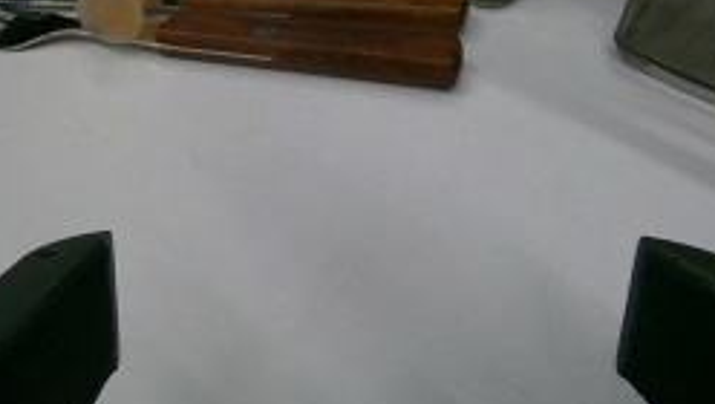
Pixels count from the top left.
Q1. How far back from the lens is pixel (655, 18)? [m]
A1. It's roughly 0.187 metres from the lens.

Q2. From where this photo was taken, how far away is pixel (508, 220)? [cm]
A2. That's 16.2 centimetres.

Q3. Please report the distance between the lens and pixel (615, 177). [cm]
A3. Maybe 17.1 centimetres.

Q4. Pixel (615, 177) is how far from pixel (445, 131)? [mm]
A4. approx 46 millimetres

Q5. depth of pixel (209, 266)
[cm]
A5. 15.4 centimetres.

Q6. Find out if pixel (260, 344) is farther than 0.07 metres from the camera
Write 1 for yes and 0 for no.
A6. 1

